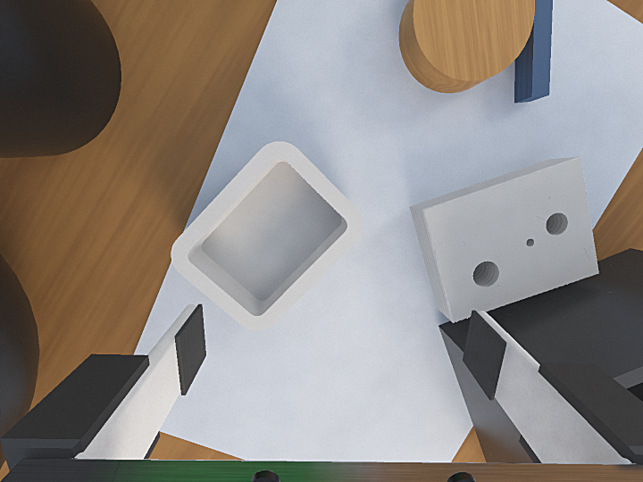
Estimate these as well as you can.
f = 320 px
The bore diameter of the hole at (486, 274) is 1.4 cm.
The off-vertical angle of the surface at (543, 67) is 90°.
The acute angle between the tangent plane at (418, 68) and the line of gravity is 0°.
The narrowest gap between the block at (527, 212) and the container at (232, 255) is 3.2 cm.
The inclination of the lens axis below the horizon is 79°.
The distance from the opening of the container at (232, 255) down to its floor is 2.1 cm.
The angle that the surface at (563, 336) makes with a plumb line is 0°.
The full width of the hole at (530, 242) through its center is 0.4 cm.
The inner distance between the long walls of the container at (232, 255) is 4.6 cm.
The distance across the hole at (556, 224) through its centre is 1.2 cm.
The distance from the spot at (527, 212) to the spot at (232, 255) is 15.5 cm.
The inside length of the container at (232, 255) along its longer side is 6.5 cm.
